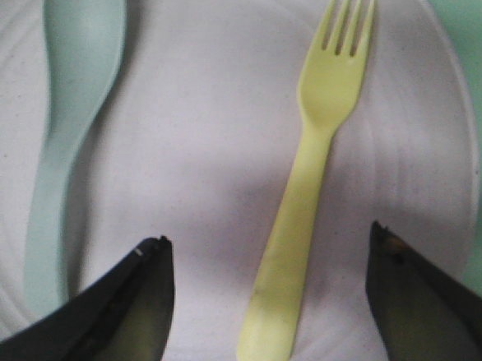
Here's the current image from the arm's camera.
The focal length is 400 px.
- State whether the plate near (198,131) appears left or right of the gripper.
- Left
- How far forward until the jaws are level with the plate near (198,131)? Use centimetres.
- 7 centimetres
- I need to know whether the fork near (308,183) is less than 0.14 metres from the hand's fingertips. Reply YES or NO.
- YES
